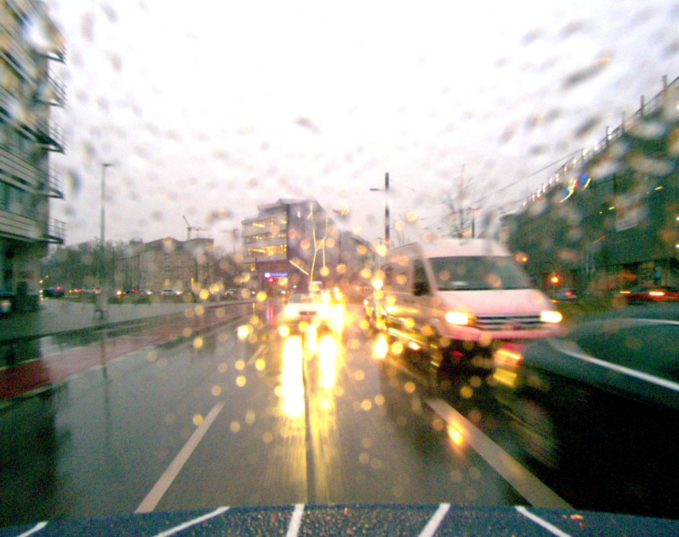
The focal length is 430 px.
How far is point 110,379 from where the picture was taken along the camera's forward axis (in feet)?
25.6

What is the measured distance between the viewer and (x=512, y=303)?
7.58 m

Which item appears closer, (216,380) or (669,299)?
(216,380)

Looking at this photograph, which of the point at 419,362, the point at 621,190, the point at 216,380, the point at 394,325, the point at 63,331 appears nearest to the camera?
the point at 216,380

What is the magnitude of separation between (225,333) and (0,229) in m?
15.2

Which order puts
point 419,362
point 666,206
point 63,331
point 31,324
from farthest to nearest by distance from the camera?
1. point 666,206
2. point 31,324
3. point 63,331
4. point 419,362

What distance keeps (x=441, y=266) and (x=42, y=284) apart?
30432mm

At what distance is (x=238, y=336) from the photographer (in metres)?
14.4

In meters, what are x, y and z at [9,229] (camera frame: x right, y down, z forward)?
(-17.89, -2.11, 21.68)

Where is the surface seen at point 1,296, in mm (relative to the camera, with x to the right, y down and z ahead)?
(-16838, 1412, 19776)

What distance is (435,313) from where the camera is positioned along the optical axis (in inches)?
310

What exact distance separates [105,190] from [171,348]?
1571 centimetres

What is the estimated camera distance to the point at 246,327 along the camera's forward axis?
17.8 m

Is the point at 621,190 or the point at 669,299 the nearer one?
the point at 669,299

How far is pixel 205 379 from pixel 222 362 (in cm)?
168

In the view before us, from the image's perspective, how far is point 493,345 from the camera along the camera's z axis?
6.97 metres

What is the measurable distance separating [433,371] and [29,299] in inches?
1185

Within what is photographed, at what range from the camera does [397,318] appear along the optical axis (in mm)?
10242

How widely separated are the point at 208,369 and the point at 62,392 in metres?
2.68

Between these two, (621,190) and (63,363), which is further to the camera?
(621,190)

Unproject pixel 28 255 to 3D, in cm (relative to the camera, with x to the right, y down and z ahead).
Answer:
(-2132, -89, 2750)

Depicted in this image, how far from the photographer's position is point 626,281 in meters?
63.0

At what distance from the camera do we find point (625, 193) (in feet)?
204
